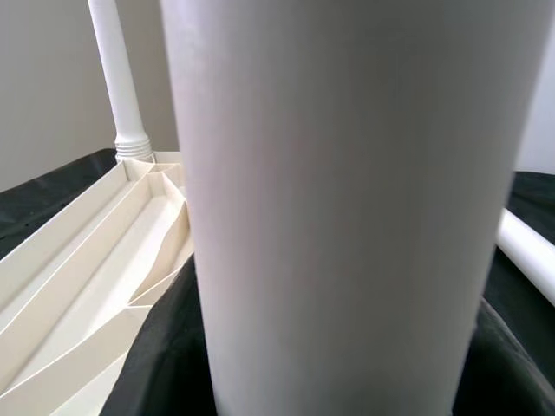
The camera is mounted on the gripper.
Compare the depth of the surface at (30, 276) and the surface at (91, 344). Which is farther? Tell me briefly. Farther: the surface at (30, 276)
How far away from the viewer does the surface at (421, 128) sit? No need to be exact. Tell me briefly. It's about 45 mm away.
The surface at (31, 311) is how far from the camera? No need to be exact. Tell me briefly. The depth is 213 mm.
